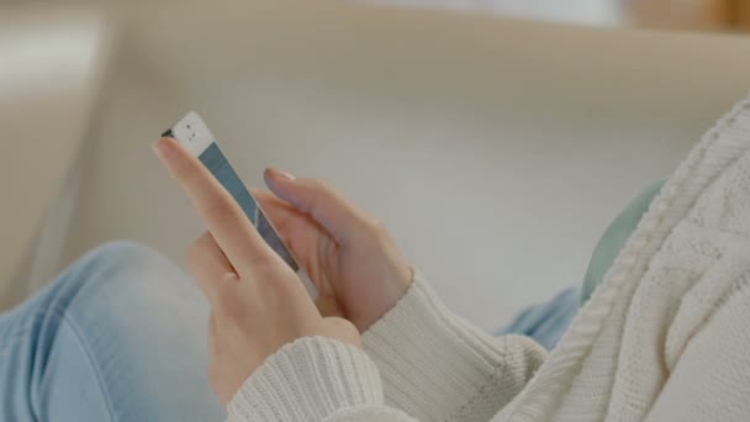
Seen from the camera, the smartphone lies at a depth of 1.12 m.
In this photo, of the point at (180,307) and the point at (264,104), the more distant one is the point at (264,104).
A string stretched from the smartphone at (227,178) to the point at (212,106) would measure 0.44 m.
